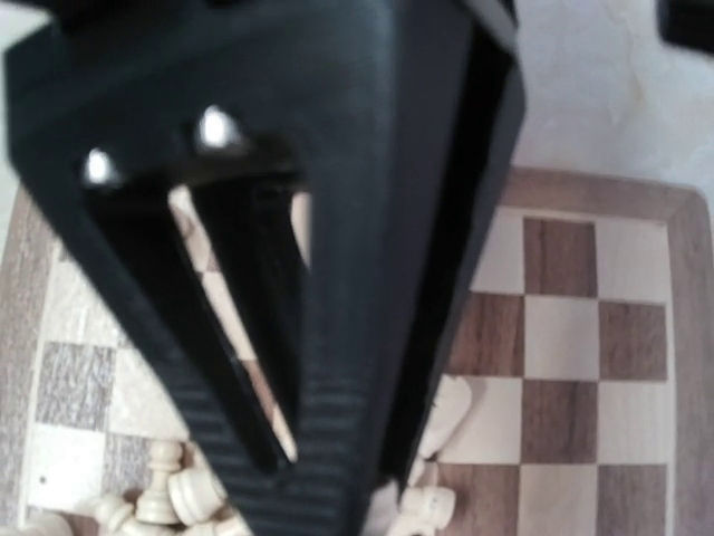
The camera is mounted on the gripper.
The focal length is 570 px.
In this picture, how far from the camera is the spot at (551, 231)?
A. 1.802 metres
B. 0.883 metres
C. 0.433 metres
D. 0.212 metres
D
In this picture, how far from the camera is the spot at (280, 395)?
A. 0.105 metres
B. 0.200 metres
A
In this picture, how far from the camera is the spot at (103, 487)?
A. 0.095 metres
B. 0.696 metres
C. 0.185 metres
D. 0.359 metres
C
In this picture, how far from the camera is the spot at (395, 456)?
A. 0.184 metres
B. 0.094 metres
B
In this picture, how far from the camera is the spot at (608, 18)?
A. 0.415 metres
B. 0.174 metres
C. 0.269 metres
C
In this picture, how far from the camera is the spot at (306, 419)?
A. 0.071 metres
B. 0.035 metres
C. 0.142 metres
A
